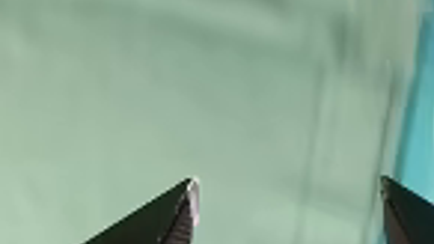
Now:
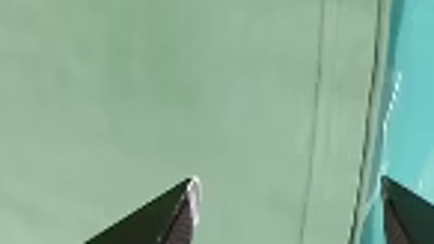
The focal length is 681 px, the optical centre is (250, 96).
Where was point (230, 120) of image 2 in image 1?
out of view
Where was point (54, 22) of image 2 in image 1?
[9, 173]
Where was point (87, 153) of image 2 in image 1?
out of view
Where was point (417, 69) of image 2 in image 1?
out of view
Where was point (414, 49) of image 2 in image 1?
out of view
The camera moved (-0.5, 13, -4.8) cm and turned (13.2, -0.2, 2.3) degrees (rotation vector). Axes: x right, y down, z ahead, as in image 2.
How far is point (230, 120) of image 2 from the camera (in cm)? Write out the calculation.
Match in image 1: out of view, so can't triangulate
Estimated depth: about 30.5 cm
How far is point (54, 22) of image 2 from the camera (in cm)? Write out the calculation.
Match in image 1: (9, 173)
Lens distortion: small
Corrected for the turn = (9, 173) rotated by (-13.2, 0.2, -2.3) degrees = (5, 349)
Parallax in y = 349 - 22 = 327 px
Pixels from centre = 349 - 96 = 253 px
Depth = (focal length * move down - pixels from centre * move ahead) / parallax = (681 * 13 - 253 * (-4.8)) / 327 = (8853 - (-1214.4)) / 327 = 10067.4 / 327 = 30.8 cm
